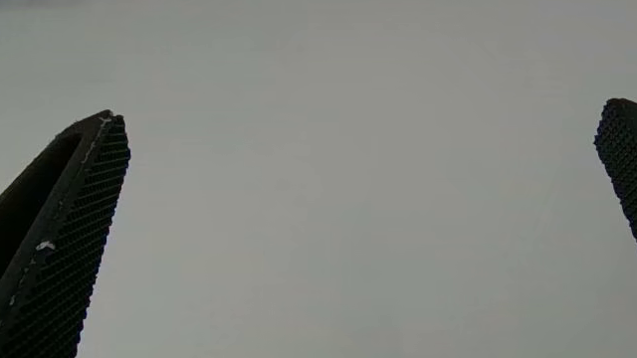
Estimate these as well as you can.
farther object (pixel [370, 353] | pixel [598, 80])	Pixel [598, 80].
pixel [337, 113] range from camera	36.4 cm.
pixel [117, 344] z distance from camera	26.8 cm.
